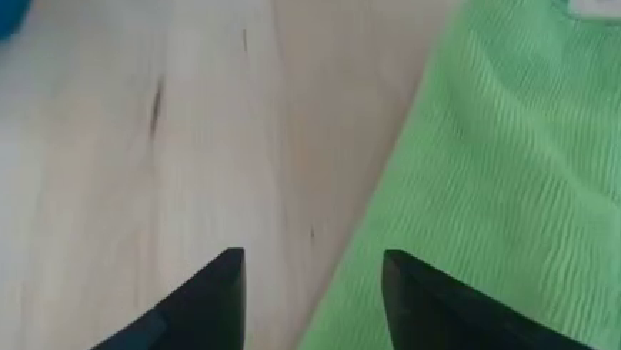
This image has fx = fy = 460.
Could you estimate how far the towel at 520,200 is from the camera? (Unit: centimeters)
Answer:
16.6 cm, roughly.
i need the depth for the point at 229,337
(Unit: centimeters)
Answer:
It's 8.7 cm away.
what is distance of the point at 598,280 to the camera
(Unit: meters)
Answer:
It's about 0.152 m away.
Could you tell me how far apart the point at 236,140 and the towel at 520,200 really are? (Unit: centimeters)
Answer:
They're about 10.7 cm apart.
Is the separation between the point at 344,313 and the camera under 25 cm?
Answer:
yes
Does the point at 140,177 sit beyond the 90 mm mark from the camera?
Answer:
yes
